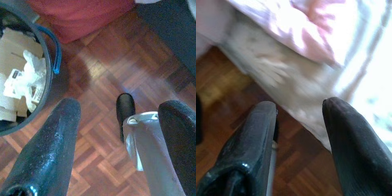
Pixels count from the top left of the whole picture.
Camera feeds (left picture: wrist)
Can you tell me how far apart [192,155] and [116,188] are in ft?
2.274

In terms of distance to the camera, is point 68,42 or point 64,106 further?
point 68,42

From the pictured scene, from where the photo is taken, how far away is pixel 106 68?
2.063ft

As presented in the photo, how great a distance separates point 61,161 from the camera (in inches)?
2.47

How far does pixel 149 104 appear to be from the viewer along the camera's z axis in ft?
2.045

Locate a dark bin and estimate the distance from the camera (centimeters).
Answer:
(48, 87), 36.4 centimeters

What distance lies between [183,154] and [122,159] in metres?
0.623

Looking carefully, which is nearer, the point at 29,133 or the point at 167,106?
the point at 167,106

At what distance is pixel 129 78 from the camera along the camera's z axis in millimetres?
624

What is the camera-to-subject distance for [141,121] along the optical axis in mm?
336

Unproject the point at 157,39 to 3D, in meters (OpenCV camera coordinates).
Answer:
(0.220, -0.216, 0.601)

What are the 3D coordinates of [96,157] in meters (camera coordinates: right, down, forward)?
(-0.008, 0.234, 0.662)

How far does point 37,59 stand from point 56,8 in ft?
0.465

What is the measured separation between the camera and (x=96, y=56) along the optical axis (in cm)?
62.8

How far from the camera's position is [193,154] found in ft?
0.209

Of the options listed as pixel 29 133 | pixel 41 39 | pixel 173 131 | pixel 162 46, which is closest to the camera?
pixel 173 131

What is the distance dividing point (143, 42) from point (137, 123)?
383mm

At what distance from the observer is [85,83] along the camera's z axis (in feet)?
2.102
